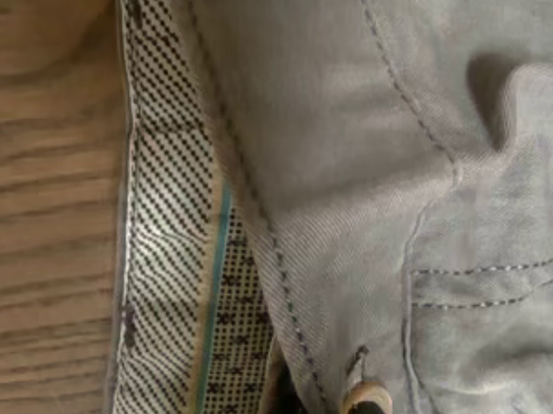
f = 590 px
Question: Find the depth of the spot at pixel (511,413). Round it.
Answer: 15 centimeters.

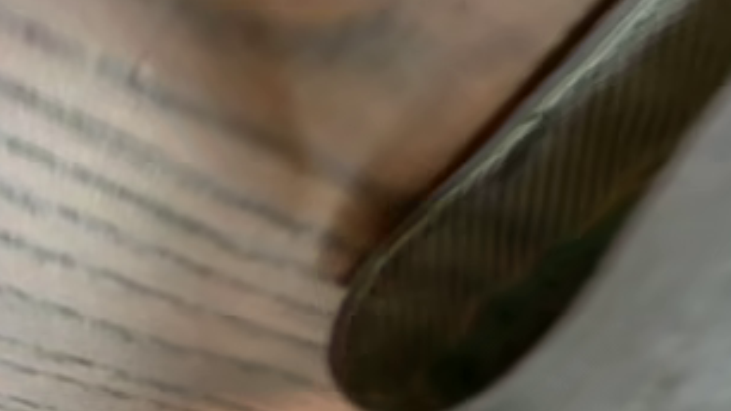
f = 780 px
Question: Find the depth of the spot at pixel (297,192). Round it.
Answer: 11 centimeters.

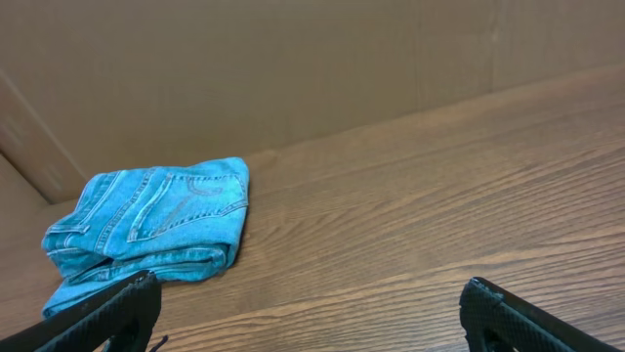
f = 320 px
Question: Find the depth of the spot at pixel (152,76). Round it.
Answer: 53 centimeters.

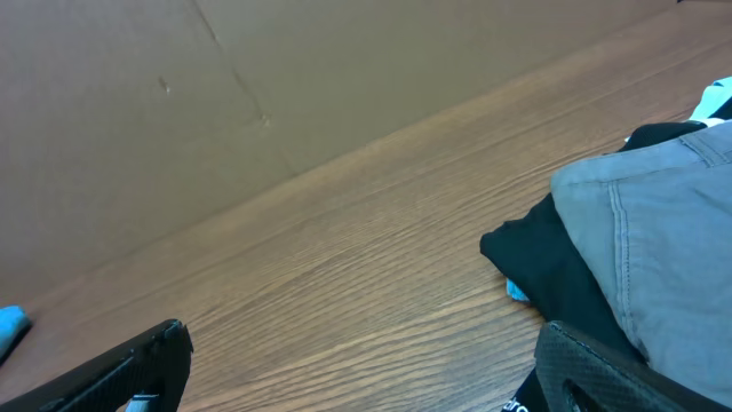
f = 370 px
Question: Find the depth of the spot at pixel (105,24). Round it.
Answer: 49 centimeters.

